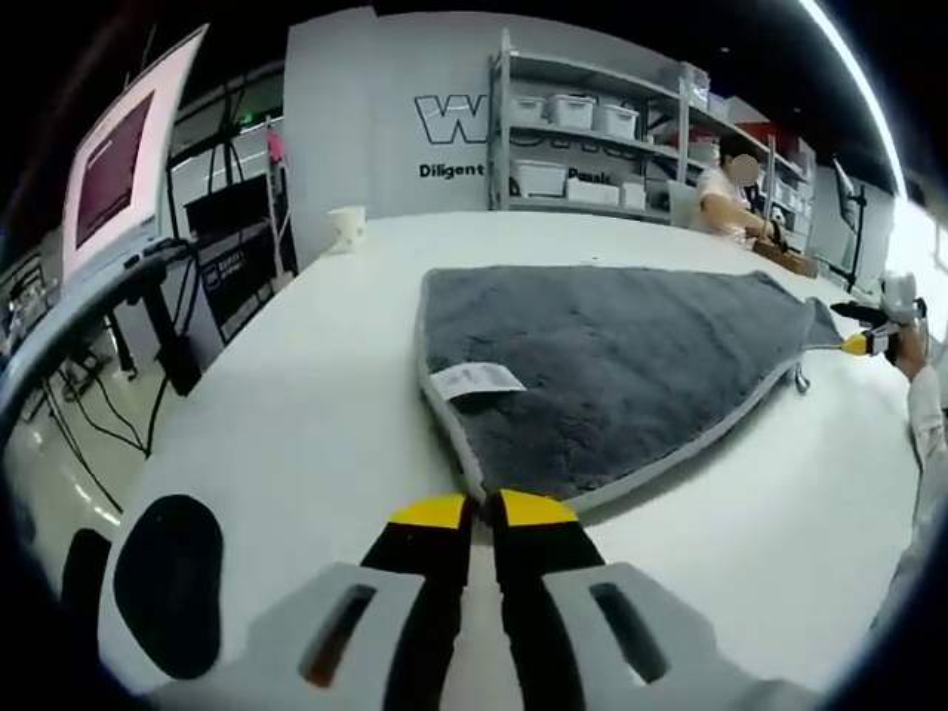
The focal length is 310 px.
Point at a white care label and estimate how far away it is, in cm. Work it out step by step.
Pixel: (465, 378)
Opposite edges: (434, 385), (511, 374)
Size in the image = √((511 − 434)² + (385 − 374)²) = 78 px
Physical size ≈ 4.8 cm
Depth = focal length × physical size ÷ size in the image = 310 × 4.8 ÷ 78 = 19.1 cm
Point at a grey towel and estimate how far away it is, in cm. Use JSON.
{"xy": [640, 363], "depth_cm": 21.6}
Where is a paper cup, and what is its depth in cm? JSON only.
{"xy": [347, 221], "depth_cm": 49.0}
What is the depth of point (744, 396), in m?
0.177
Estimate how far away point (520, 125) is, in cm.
165.9
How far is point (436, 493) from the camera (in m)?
0.135
